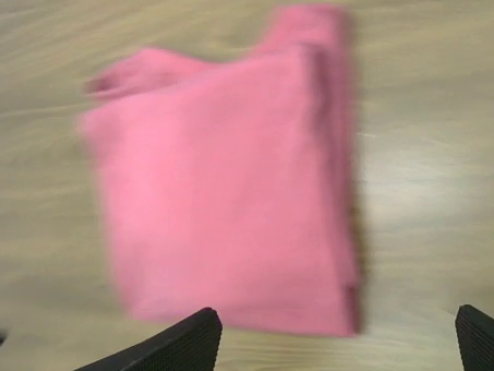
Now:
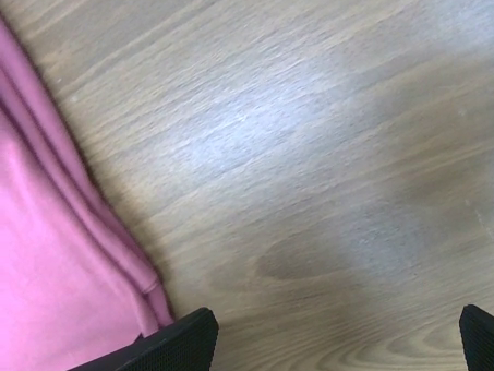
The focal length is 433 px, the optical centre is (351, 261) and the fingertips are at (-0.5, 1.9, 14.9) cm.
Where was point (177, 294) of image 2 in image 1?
[370, 298]
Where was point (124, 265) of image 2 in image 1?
[340, 259]
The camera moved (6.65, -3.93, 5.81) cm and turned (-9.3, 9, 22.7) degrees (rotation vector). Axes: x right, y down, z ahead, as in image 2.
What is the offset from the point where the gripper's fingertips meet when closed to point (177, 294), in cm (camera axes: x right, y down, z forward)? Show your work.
Same point in image 1: (370, 298)
Lens distortion: small
Without the rotation = (370, 298) rotated by (9.3, -9, -22.7) degrees = (302, 232)
Parallax in x = 302 − 177 = 125 px
Pixels from centre = 302 − 351 = -49 px
Depth = (focal length × move right − pixels from centre × move ahead) ÷ parallax = (433 × 6.65 − (-49) × 5.81) ÷ 125 = (2879.45 − (-284.69)) ÷ 125 = 3164.14 ÷ 125 = 25.3 cm
Right of the camera = (x − centre x) × depth ÷ focal length = (177 − 351) × 25.3 ÷ 433 = -10.2 cm
Down from the camera = (y − centre y) × depth ÷ focal length = (294 − 261) × 25.3 ÷ 433 = 1.9 cm
From the fingertips = (right, down, depth) − fingertips = (-10.2, 1.9, 25.3) − (-0.5, 1.9, 14.9) = (-9.7, 0.0, 10.4) cm
Between the fingers? no
